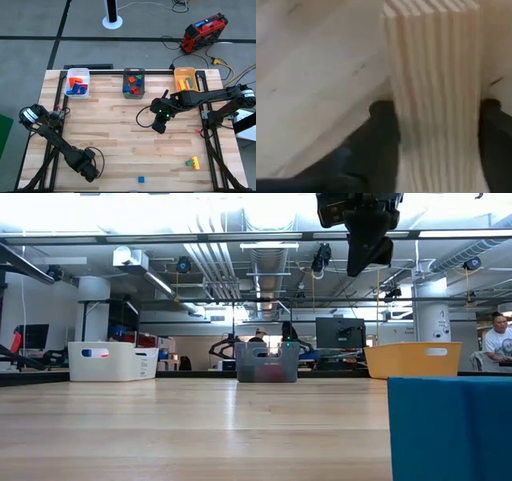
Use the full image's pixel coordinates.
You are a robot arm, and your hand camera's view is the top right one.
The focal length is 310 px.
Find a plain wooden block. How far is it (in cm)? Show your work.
Position in the image: (433, 78)
Edges: (393, 93), (479, 89)
Size in pixels = √((479 - 393)² + (93 - 89)²) = 86 px
Physical size ≈ 2.4 cm
Distance = focal length · physical size / size in pixels = 310 · 2.4 / 86 = 8.7 cm
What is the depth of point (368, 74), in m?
0.11
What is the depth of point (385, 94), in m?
0.11
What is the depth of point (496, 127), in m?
0.09
